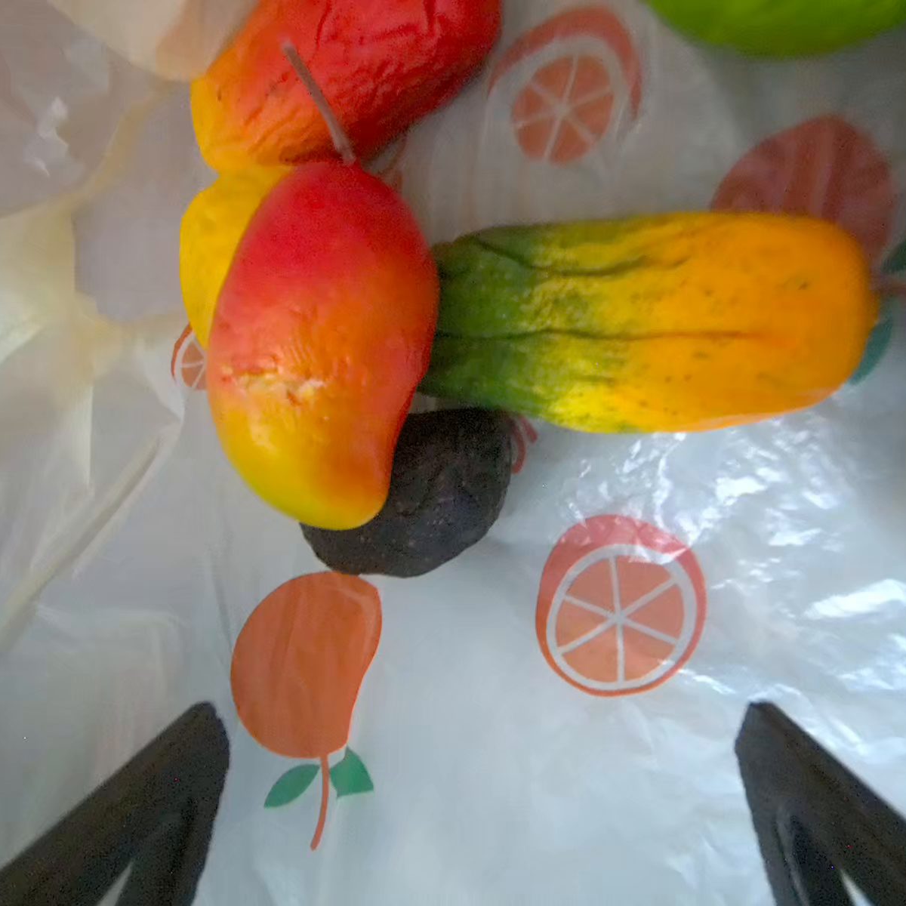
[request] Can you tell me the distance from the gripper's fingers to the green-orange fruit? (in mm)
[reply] Close to 81 mm.
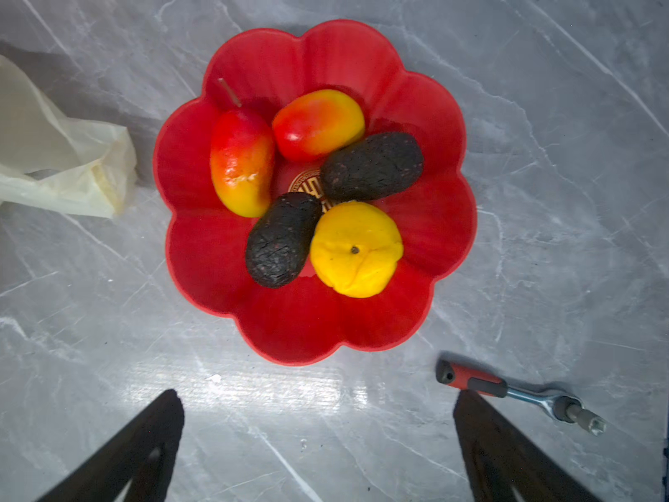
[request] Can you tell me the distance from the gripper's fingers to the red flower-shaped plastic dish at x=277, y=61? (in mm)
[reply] Close to 235 mm.
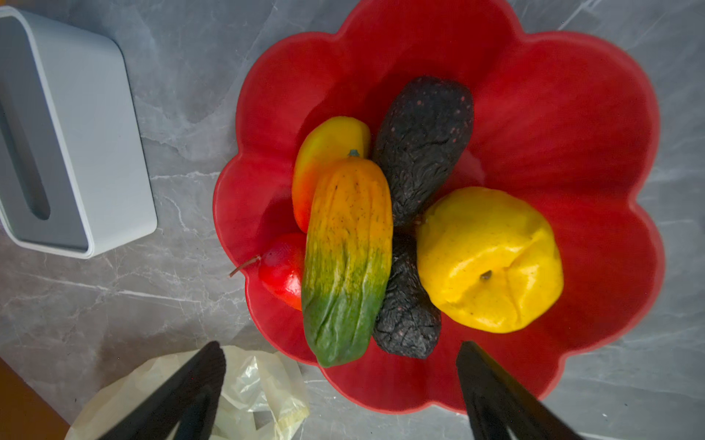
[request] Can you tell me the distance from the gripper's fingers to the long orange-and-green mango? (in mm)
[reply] Close to 40 mm.
